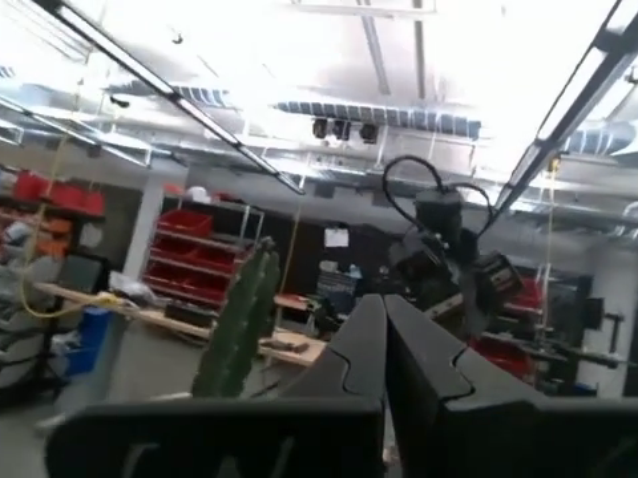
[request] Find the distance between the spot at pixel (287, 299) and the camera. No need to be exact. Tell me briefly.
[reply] Roughly 5.4 meters from the viewpoint.
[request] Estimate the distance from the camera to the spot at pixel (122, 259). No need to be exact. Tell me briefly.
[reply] About 5.8 meters from the camera.
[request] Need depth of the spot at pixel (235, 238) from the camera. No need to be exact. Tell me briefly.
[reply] 5.8 meters, roughly.
